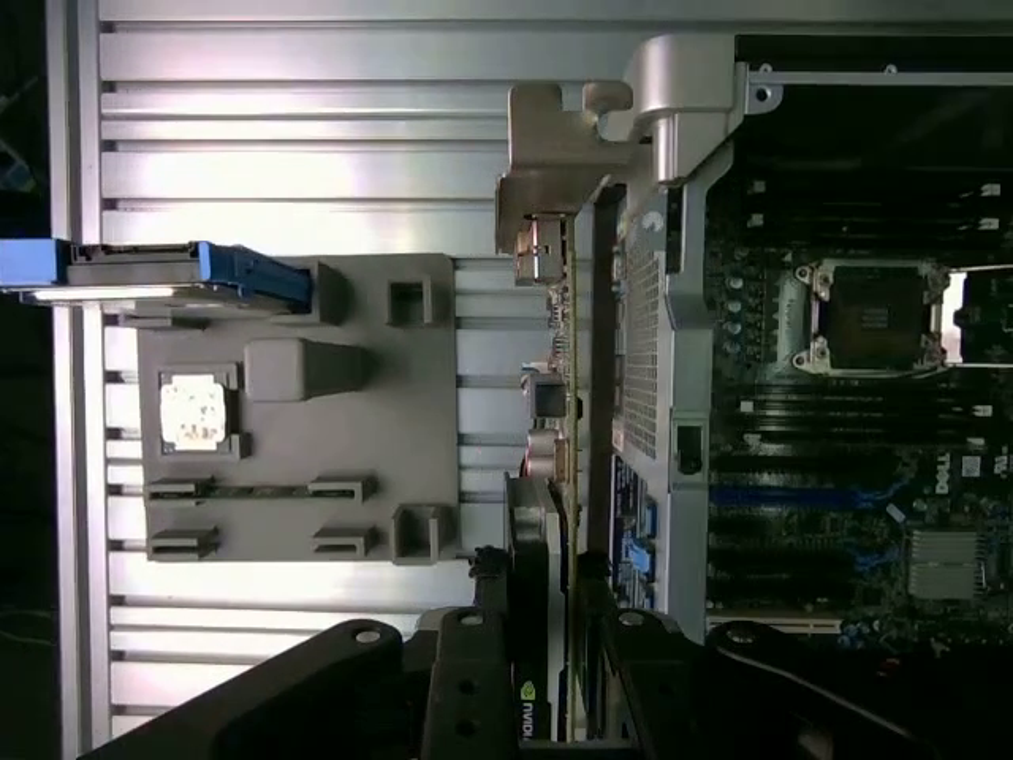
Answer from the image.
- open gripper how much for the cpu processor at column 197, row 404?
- Close to 5.0 cm.
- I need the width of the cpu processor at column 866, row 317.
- Maybe 8.4 cm.
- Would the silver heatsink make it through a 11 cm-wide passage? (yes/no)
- Yes
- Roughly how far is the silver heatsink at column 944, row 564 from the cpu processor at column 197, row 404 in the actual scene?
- Best guess: 49.8 cm.
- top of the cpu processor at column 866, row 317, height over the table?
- Its top is 1.9 cm up.
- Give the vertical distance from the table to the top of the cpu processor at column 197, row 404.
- It reaches 2.3 cm.
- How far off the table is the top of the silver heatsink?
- It reaches 1.9 cm.
